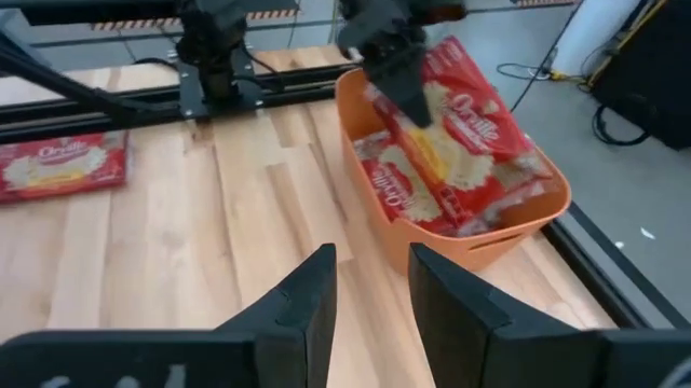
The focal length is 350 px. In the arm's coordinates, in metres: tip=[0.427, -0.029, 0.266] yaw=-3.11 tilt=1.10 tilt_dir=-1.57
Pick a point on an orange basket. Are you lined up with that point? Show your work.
Orange basket: at (473, 251)
Going straight down, the gripper lands: below the image
Error right in the image ≈ 0.126 m
Error up in the image ≈ 0.130 m
Image right, in the arm's axes = (cos(yaw), sin(yaw)) = (cos(-3.11), sin(-3.11)) = (-1.000, -0.032)
Image up, in the arm's axes = (-sin(yaw), cos(yaw)) = (0.032, -1.000)
Move = error right × image right + error up × image up = 0.126 × (-1.000, -0.032) + 0.130 × (0.032, -1.000) = (-0.122, -0.134) m
Goal = tip + move = (0.427, -0.029) + (-0.122, -0.134) = (0.305, -0.163) m
Length of the move = √((-0.122)² + (-0.134)²) = 0.181 m
Lined up (within 0.02 m)? 0.181 ≥ 0.02, so no
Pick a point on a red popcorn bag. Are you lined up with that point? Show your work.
Red popcorn bag: at (471, 154)
Going straight down, the gripper lands: below the image
Error right in the image ≈ 0.131 m
Error up in the image ≈ 0.219 m
Image right, in the arm's axes = (cos(yaw), sin(yaw)) = (cos(-3.11), sin(-3.11)) = (-1.000, -0.032)
Image up, in the arm's axes = (-sin(yaw), cos(yaw)) = (0.032, -1.000)
Move = error right × image right + error up × image up = 0.131 × (-1.000, -0.032) + 0.219 × (0.032, -1.000) = (-0.124, -0.223) m
Goal = tip + move = (0.427, -0.029) + (-0.124, -0.223) = (0.303, -0.252) m
Length of the move = √((-0.124)² + (-0.223)²) = 0.255 m
Lined up (within 0.02 m)? 0.255 ≥ 0.02, so no
